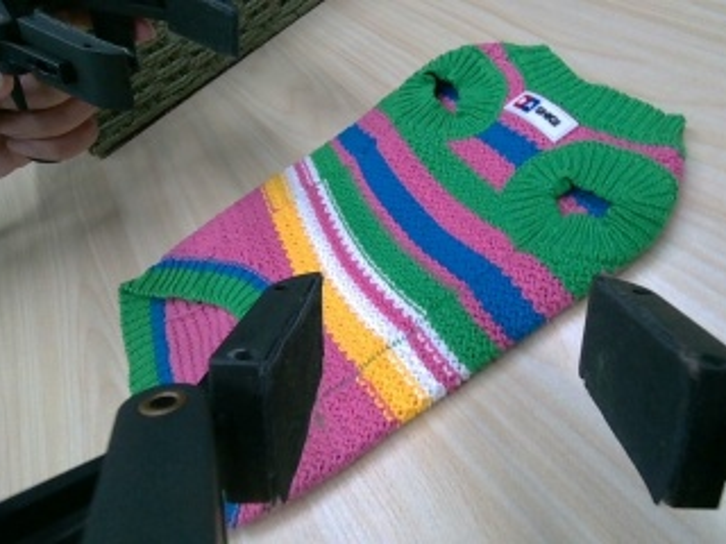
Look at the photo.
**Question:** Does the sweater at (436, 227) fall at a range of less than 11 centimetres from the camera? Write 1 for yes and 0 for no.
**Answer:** 0

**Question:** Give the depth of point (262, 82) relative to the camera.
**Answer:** 36.4 centimetres, roughly.

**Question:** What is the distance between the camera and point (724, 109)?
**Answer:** 19.4 centimetres or so.

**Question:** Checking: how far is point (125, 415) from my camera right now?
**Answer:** Depth: 6.6 centimetres.

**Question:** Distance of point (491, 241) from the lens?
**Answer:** Estimated at 19.7 centimetres.

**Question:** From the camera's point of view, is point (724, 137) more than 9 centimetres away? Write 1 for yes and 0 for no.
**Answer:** 1

